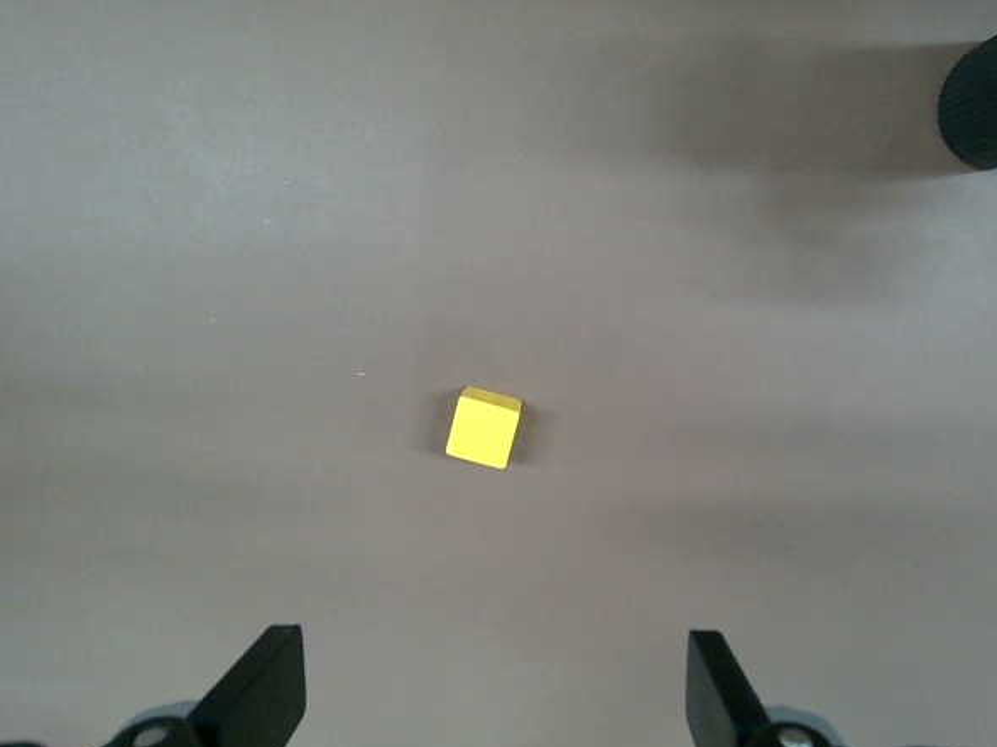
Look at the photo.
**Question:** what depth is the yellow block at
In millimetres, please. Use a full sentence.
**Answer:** In camera coordinates, the yellow block has a depth of 514 millimeters.

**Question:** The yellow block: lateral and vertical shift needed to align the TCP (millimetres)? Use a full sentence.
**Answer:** The end effector points straight at the yellow block after shifting 32 millimeters left and 14 millimeters up.

